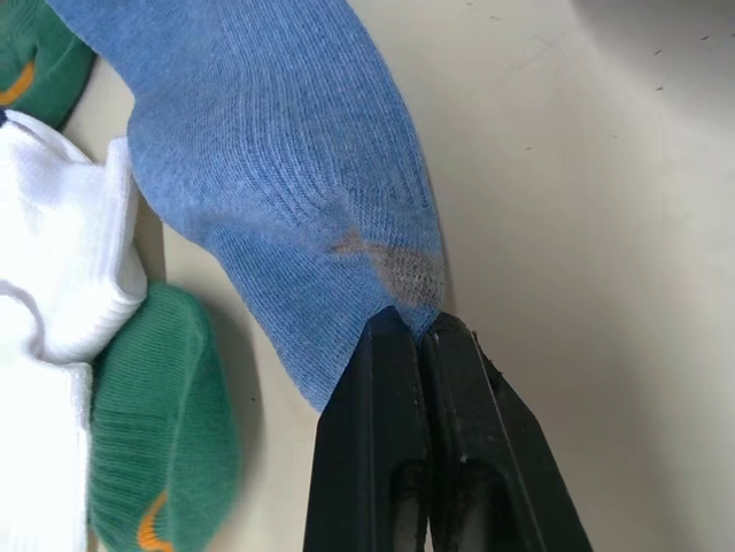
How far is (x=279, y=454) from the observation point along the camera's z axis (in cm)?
12.4

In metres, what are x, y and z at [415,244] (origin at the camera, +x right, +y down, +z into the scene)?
(0.010, -0.006, 0.095)

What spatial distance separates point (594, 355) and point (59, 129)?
0.743 ft

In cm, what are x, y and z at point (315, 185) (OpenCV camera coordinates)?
(-1.1, -1.9, 9.7)

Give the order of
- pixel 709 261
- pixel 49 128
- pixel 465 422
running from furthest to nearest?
pixel 49 128 → pixel 709 261 → pixel 465 422

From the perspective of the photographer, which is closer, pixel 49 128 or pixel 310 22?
pixel 310 22

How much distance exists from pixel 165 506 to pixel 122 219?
8.9 centimetres

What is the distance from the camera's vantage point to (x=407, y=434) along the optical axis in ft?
0.195

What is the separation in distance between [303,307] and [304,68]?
57 millimetres

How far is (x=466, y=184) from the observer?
0.105m

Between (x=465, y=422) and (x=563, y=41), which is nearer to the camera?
(x=465, y=422)

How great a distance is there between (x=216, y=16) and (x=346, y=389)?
0.385 ft

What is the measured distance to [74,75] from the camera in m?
0.183

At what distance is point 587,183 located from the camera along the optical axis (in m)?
0.095

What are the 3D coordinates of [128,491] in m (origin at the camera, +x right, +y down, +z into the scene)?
(-0.068, 0.062, 0.127)

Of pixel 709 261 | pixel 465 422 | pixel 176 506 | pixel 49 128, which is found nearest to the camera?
pixel 465 422

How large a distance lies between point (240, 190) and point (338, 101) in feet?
0.099

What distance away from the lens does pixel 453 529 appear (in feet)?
0.200

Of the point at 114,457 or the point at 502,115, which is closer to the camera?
the point at 502,115

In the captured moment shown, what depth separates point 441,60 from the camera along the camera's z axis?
0.111 m

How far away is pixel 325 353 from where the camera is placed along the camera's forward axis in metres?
0.101

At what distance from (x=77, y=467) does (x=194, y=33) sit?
142 mm

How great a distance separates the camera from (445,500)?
0.199ft
